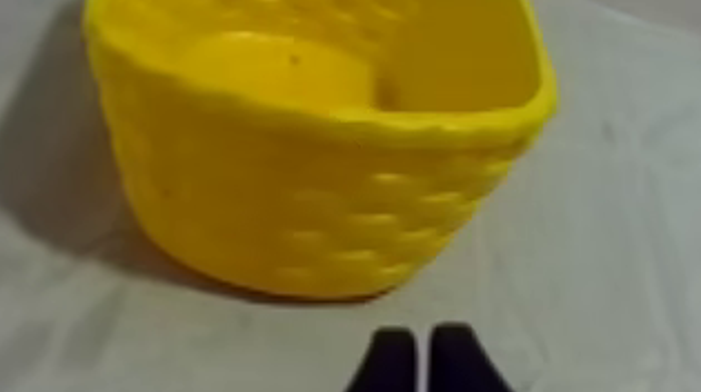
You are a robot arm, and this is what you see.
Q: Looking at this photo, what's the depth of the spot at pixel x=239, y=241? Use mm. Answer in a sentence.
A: It's roughly 343 millimetres from the lens.
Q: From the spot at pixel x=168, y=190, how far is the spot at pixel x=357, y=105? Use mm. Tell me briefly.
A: Looks like 187 millimetres.
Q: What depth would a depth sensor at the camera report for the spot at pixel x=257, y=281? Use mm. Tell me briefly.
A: Maybe 360 millimetres.
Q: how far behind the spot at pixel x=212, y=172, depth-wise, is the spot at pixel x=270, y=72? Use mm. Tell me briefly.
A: Something like 180 millimetres.
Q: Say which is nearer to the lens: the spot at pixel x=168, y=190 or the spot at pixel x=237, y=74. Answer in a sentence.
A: The spot at pixel x=168, y=190 is in front.
